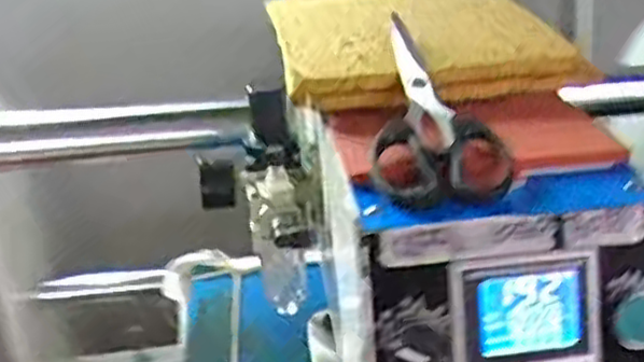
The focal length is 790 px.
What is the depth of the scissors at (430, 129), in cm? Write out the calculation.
Edge pixels: (390, 26), (514, 177)
True size parallel to the image plane ≈ 11.0 cm
Apparent size = √((514 − 390)² + (177 − 26)²) = 195 px
Distance = focal length × true size / apparent size = 790 × 11.0 / 195 = 44.6 cm
